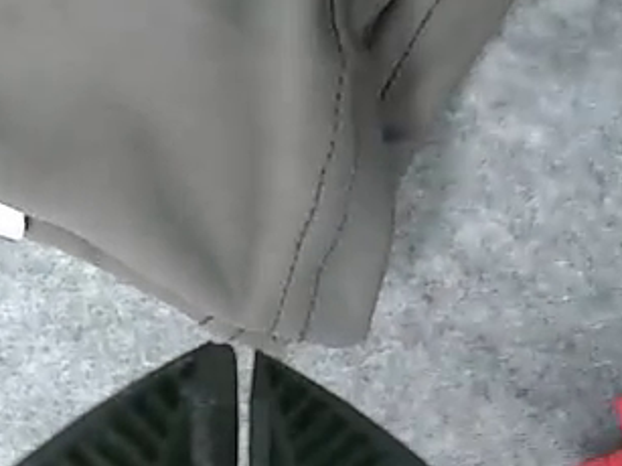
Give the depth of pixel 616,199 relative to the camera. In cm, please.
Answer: Around 18.5cm.
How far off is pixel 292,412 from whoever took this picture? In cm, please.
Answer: Around 12.0cm.
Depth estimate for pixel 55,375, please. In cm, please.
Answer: Around 21.6cm.
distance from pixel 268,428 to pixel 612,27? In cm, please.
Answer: Around 9.8cm.
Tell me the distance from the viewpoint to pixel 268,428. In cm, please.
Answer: Around 12.2cm.
